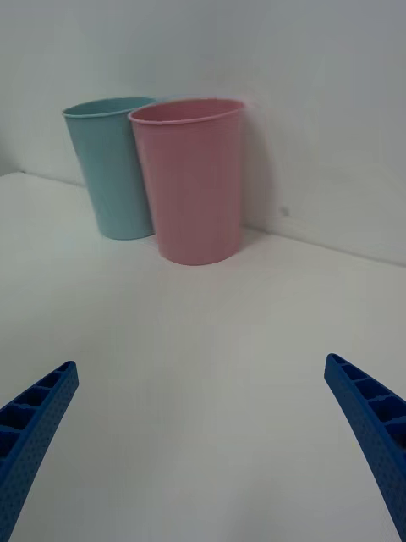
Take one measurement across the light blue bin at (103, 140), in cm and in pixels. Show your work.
True size ≈ 25.9 cm
Opposite edges: (108, 99), (108, 236)
Size in the image = 236 - 99 = 137 px
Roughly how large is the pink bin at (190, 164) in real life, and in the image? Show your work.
True size ≈ 26.6 cm
Opposite edges: (186, 100), (186, 263)
Size in the image = 263 - 100 = 163 px
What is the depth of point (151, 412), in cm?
33.6
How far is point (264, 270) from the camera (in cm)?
51.4
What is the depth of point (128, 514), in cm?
26.3
